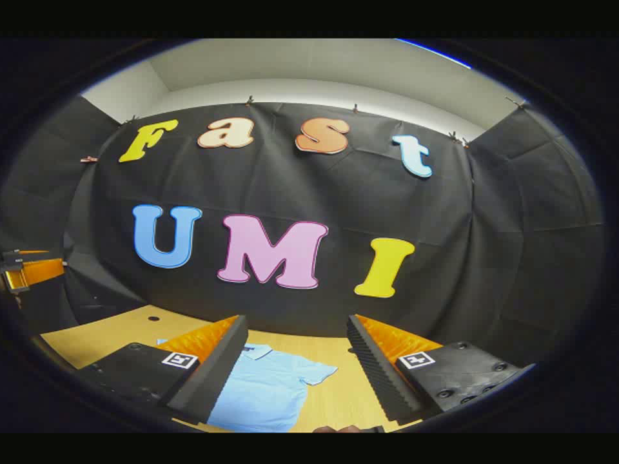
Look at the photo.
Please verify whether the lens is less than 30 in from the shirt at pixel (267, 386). Yes.
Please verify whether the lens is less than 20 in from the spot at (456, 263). No.
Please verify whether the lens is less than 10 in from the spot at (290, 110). No.
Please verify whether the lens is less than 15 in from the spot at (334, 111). No.
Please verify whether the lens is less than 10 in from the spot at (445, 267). No.
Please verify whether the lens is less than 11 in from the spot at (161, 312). No.
